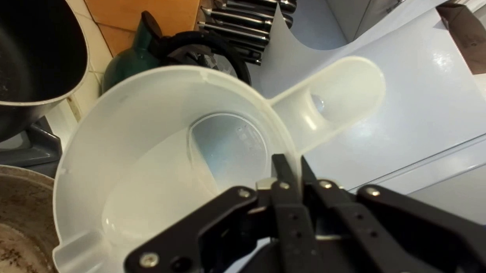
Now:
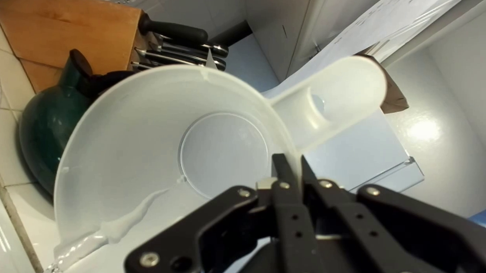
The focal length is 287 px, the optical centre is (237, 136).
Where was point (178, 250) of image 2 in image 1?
on the gripper
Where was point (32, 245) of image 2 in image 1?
hidden
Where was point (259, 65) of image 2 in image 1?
[325, 22]
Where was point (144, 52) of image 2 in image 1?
[209, 11]
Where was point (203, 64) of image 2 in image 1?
[270, 21]
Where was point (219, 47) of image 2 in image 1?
[286, 2]
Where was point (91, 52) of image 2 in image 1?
[160, 14]
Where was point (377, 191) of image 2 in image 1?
on the gripper
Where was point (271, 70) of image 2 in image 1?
[339, 28]
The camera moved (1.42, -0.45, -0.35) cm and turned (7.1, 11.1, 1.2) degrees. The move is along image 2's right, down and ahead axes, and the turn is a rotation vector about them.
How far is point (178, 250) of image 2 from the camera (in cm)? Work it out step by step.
Match in image 1: it moves with the camera, so can't triangulate
Depth by eye ~ 8.8 cm
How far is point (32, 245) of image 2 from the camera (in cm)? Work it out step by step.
Match in image 1: hidden, so can't triangulate
Depth by eye ~ 33.4 cm
